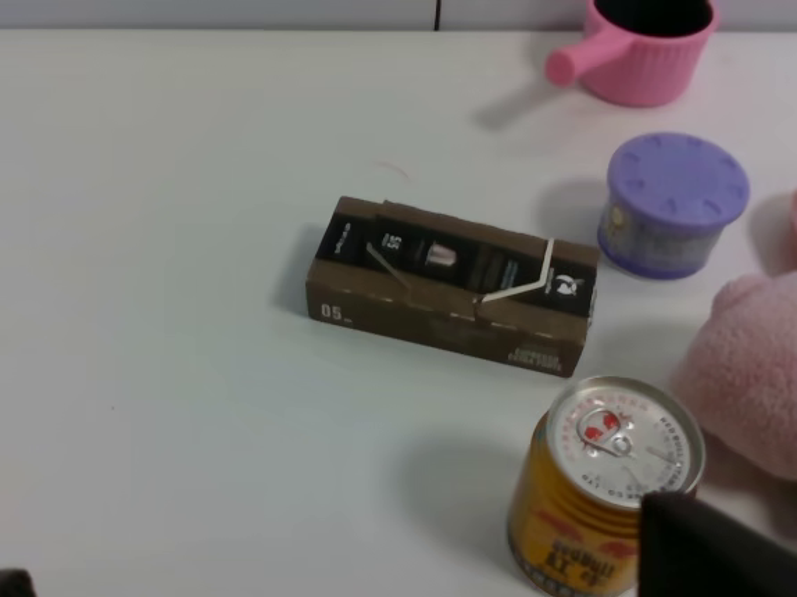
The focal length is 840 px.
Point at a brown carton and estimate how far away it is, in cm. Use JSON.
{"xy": [397, 271], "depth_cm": 47.0}
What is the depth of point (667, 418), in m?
0.343
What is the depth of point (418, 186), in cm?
57.6
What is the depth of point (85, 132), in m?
0.602
